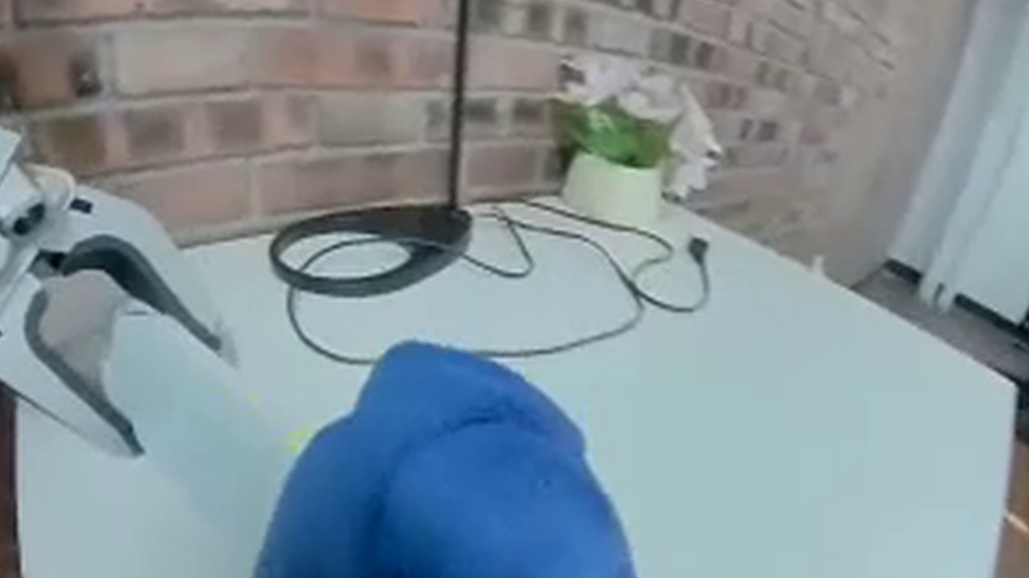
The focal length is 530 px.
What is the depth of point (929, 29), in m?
1.738
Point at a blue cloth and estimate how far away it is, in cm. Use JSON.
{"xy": [442, 516], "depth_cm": 9.4}
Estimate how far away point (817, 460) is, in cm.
33.1
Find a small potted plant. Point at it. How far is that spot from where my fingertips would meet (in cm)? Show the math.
Where the fingertips would meet: at (486, 568), depth ~ 10.7 cm
Small potted plant: at (638, 141), depth ~ 61.8 cm
Forward = object depth - fingertip depth = 61.8 - 10.7 = 51.1 cm
Right of the fingertips ~ 15.3 cm
Down from the fingertips ~ -27.1 cm
Distance = sqrt(forward**2 + right**2 + down**2) = sqrt(51.1**2 + 15.3**2 + (-27.1)**2) = 59.8 cm
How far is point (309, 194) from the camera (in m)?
0.499
